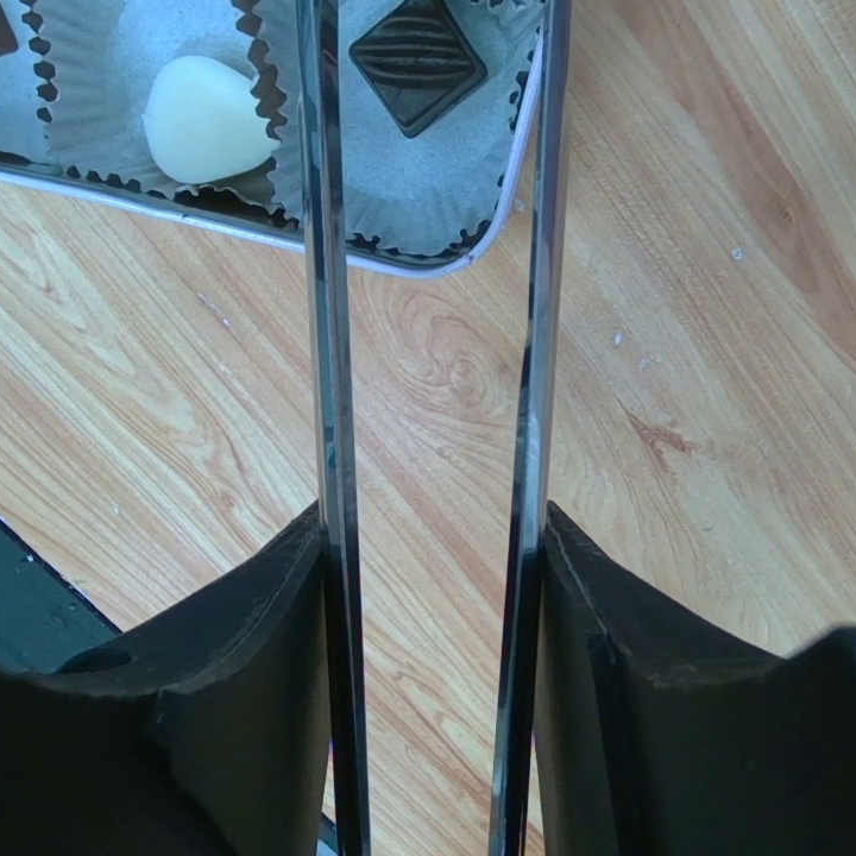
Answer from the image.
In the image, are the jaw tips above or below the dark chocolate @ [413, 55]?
below
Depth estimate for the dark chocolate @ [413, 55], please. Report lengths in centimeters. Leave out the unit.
18.5
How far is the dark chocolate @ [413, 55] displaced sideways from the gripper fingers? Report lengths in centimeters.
left by 0.4
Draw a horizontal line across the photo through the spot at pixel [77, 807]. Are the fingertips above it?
yes
